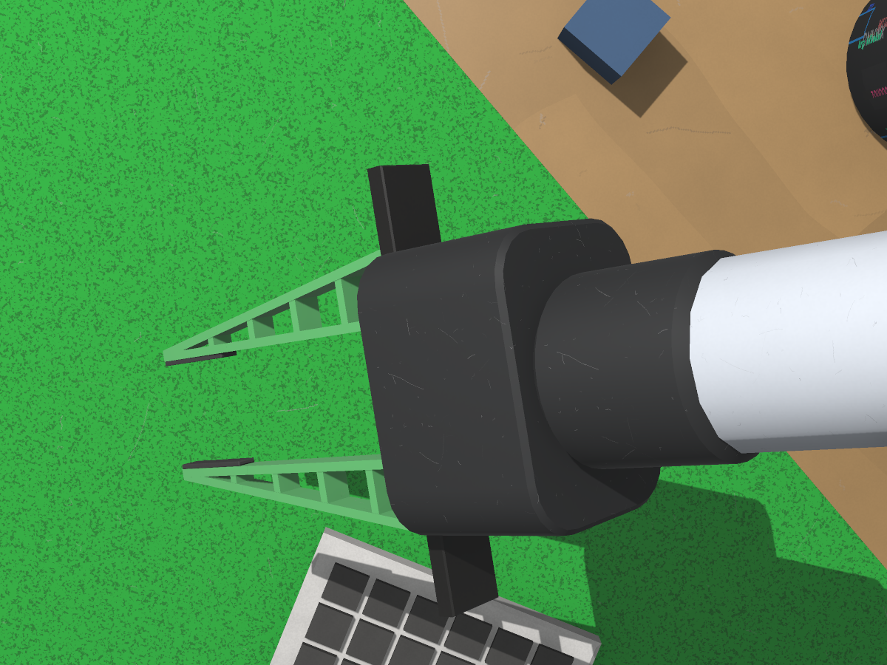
measured depth of the cube at (613, 33): 50 centimeters
d_depth(pixel (220, 216), pixel (571, 462)): 23 centimeters
far object pixel (840, 313) vs pixel (488, 557): Pixel (488, 557)
pixel (507, 354) camera depth: 29 centimeters
depth to pixel (376, 578): 53 centimeters
straight-line distance pixel (840, 313) to pixel (571, 462): 8 centimeters
distance from camera to pixel (869, 445): 26 centimeters
the cube at (613, 33) distance from pixel (507, 354): 25 centimeters
